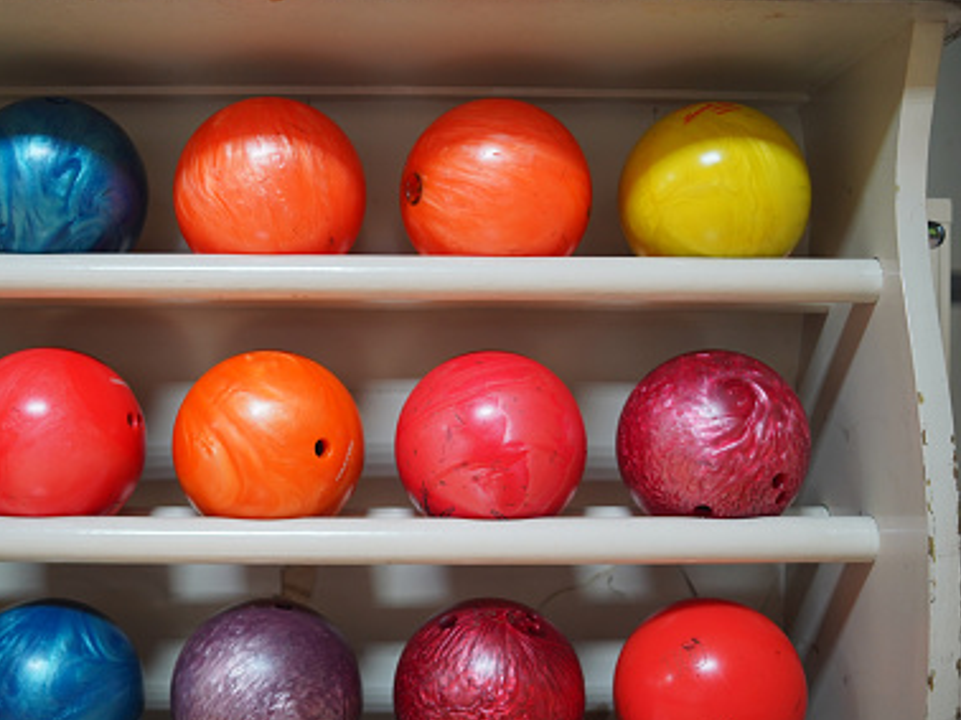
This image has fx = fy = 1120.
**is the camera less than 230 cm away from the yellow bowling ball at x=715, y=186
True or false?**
True.

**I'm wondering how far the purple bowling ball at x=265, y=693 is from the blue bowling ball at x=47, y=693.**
~247 mm.

